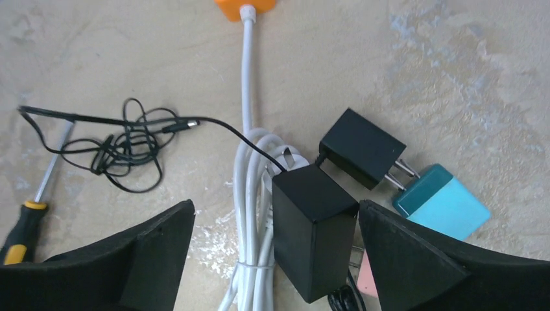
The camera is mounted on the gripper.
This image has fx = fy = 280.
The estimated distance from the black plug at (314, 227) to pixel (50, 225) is 30.7cm.
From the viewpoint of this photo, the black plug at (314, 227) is 13.1cm away.
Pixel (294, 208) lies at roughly 13.9cm from the camera.
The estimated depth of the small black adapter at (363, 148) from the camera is 19.2cm.
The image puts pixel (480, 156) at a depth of 19.6cm.
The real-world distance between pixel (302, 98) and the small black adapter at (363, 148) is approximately 7.1cm.
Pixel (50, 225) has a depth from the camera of 29.3cm.
